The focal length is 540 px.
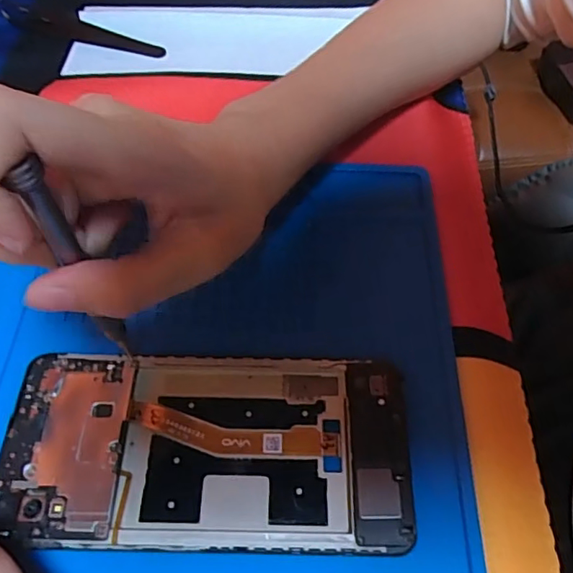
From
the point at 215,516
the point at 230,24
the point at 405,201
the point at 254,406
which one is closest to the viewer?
the point at 215,516

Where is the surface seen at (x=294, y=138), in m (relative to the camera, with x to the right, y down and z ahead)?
(0.003, -0.064, 0.230)

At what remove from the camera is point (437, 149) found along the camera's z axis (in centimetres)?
30.1

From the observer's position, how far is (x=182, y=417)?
0.211 m

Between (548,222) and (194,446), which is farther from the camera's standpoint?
(548,222)

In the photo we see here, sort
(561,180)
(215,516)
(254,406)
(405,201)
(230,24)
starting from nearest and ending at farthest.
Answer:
1. (215,516)
2. (254,406)
3. (405,201)
4. (230,24)
5. (561,180)

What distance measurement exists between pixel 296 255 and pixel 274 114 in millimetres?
65

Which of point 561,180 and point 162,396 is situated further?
point 561,180

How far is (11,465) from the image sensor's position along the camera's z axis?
0.197 metres

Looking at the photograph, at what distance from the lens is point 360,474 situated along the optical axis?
0.649ft

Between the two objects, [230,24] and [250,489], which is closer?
[250,489]

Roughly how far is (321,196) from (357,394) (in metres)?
0.107

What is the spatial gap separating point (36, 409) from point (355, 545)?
0.423 feet

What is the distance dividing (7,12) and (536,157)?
64.2 cm

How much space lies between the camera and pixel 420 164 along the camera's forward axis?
0.287m

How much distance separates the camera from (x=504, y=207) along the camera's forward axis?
0.599m

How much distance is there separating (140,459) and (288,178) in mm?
128

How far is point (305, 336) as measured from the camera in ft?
0.765

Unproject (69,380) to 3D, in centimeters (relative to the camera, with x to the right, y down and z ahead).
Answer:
(-8.6, 3.7, 21.5)

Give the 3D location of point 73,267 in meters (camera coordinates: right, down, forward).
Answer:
(-0.065, -0.006, 0.162)

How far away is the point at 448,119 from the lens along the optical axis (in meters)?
0.329

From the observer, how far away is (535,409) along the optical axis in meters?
0.349
